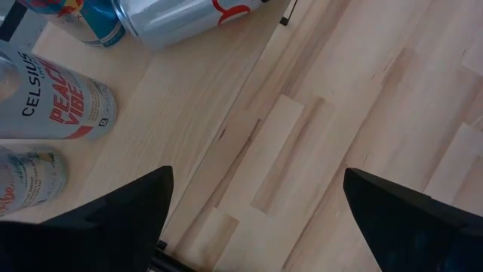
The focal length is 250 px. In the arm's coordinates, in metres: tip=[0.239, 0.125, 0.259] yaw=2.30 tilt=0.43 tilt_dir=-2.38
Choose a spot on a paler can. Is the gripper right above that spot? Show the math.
Paler can: pixel (32, 163)
Going straight down, the gripper lands at: (253, 165)
Error right in the image ≈ -0.176 m
Error up in the image ≈ 0.007 m
Image right, in the arm's axes = (cos(yaw), sin(yaw)) = (cos(2.30), sin(2.30)) = (-0.666, 0.746)
Image up, in the arm's axes = (-sin(yaw), cos(yaw)) = (-0.746, -0.666)
Move = error right × image right + error up × image up = -0.176 × (-0.666, 0.746) + 0.007 × (-0.746, -0.666) = (0.112, -0.136) m
Goal = tip + move = (0.239, 0.125) + (0.112, -0.136) = (0.351, -0.011) m
Distance to move = √(0.112² + (-0.136)²) = 0.176 m
Lined up (within 0.02 m)? 0.176 ≥ 0.02, so no
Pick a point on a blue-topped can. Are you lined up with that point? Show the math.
Blue-topped can: pixel (86, 17)
Going straight down, the gripper lands at: (253, 165)
Error right in the image ≈ -0.133 m
Error up in the image ≈ 0.120 m
Image right, in the arm's axes = (cos(yaw), sin(yaw)) = (cos(2.30), sin(2.30)) = (-0.666, 0.746)
Image up, in the arm's axes = (-sin(yaw), cos(yaw)) = (-0.746, -0.666)
Move = error right × image right + error up × image up = -0.133 × (-0.666, 0.746) + 0.120 × (-0.746, -0.666) = (-0.001, -0.179) m
Goal = tip + move = (0.239, 0.125) + (-0.001, -0.179) = (0.238, -0.054) m
Distance to move = √((-0.001)² + (-0.179)²) = 0.179 m
Lined up (within 0.02 m)? 0.179 ≥ 0.02, so no
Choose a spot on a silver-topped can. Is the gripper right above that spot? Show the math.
Silver-topped can: pixel (163, 21)
Going straight down, the gripper lands at: (253, 165)
Error right in the image ≈ -0.073 m
Error up in the image ≈ 0.116 m
Image right, in the arm's axes = (cos(yaw), sin(yaw)) = (cos(2.30), sin(2.30)) = (-0.666, 0.746)
Image up, in the arm's axes = (-sin(yaw), cos(yaw)) = (-0.746, -0.666)
Move = error right × image right + error up × image up = -0.073 × (-0.666, 0.746) + 0.116 × (-0.746, -0.666) = (-0.038, -0.132) m
Goal = tip + move = (0.239, 0.125) + (-0.038, -0.132) = (0.201, -0.007) m
Distance to move = √((-0.038)² + (-0.132)²) = 0.137 m
Lined up (within 0.02 m)? 0.137 ≥ 0.02, so no
